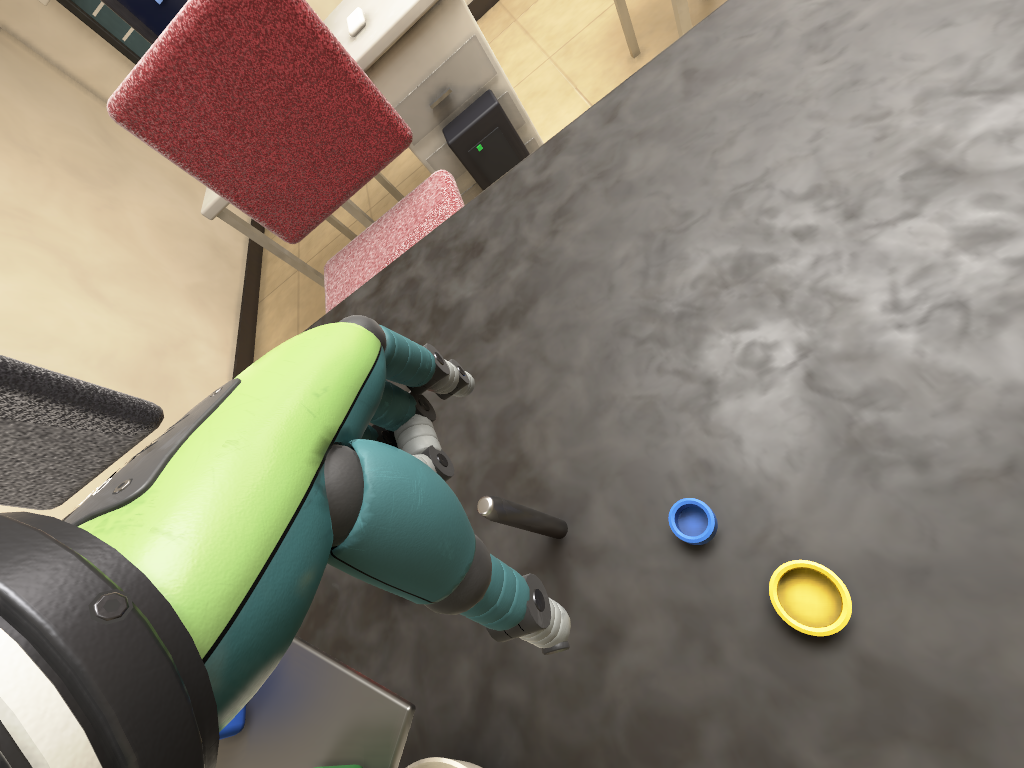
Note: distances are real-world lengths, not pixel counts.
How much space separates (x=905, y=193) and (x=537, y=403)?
12.92 inches

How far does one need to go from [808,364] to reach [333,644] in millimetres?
492

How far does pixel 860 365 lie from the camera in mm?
300

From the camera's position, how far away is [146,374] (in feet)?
6.445

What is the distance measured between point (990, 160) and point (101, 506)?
1.636ft

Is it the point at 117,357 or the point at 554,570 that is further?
the point at 117,357

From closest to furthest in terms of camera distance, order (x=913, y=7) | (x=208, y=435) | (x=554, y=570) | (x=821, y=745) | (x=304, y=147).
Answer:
(x=208, y=435) < (x=821, y=745) < (x=554, y=570) < (x=913, y=7) < (x=304, y=147)

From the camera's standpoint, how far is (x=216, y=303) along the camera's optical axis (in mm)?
2517

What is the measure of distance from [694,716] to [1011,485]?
22.3cm

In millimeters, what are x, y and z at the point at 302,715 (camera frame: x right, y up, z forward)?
(-139, -220, 292)

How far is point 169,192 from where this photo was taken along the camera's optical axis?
2.652 meters

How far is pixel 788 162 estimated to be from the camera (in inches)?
15.27

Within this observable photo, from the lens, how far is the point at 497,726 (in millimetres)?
329

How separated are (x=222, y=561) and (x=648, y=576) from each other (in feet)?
1.012

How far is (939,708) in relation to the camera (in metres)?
0.224

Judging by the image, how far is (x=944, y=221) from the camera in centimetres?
30.8

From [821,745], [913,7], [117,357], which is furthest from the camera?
[117,357]

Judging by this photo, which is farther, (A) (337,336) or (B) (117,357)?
(B) (117,357)

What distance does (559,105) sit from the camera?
1.945 metres

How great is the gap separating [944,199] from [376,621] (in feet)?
1.892

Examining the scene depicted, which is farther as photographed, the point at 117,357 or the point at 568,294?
the point at 117,357

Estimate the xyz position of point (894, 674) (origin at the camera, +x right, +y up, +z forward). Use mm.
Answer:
(206, -156, 236)

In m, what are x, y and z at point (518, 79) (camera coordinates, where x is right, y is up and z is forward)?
(0.033, 1.533, 2.213)
